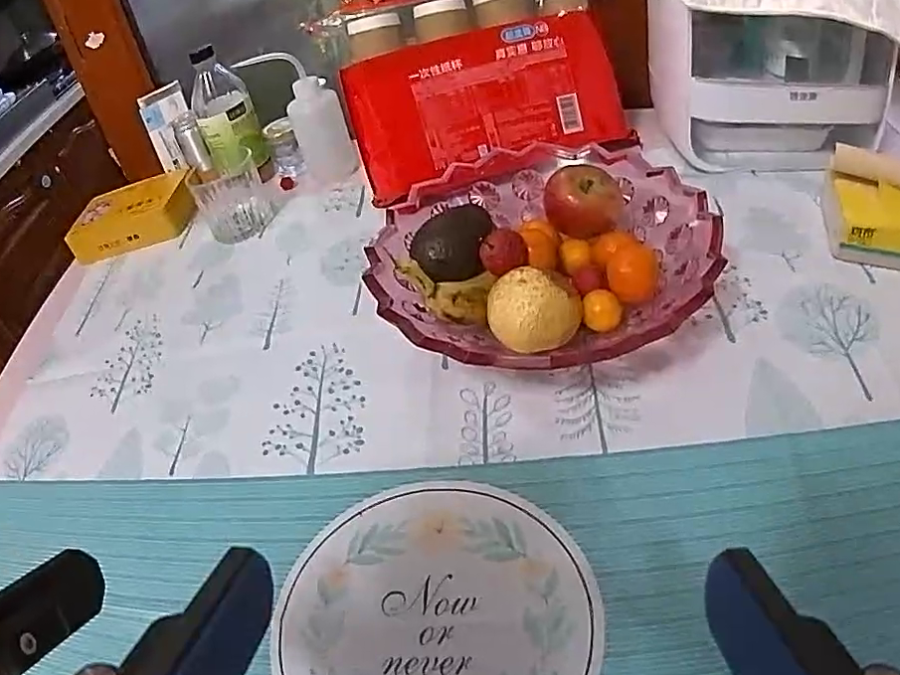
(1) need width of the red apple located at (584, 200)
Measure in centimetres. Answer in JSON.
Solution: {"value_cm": 6.6}
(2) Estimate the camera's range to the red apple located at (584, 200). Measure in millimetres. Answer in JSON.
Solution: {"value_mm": 461}
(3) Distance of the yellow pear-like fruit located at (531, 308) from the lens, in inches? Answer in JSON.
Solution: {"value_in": 15.9}
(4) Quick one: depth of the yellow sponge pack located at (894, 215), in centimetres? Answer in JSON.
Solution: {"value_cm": 43.7}
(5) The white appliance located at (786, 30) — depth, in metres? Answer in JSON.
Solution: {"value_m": 0.457}
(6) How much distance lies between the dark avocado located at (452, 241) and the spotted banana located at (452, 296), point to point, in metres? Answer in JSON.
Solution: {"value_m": 0.049}
